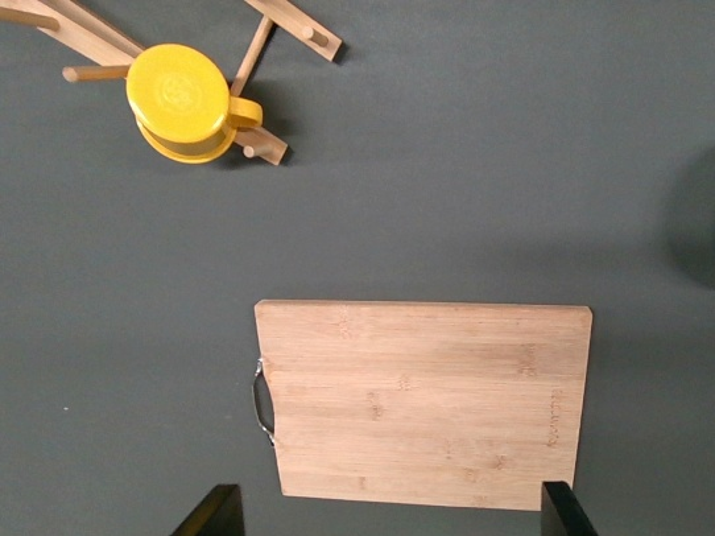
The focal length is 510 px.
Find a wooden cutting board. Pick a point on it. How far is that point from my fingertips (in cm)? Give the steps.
Where the fingertips would meet: at (393, 516), depth ≈ 16.4 cm
Wooden cutting board: at (422, 403), depth ≈ 53.3 cm
Ahead = object depth - fingertip depth = 53.3 - 16.4 = 36.9 cm
Right of the fingertips ≈ 0.7 cm
Down from the fingertips ≈ 2.2 cm
Total distance = sqrt(ahead^2 + right^2 + down^2) = sqrt(36.9^2 + 0.7^2 + 2.2^2) = 37.0 cm
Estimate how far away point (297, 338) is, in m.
0.520
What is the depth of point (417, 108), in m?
0.442
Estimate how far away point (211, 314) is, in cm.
53.3
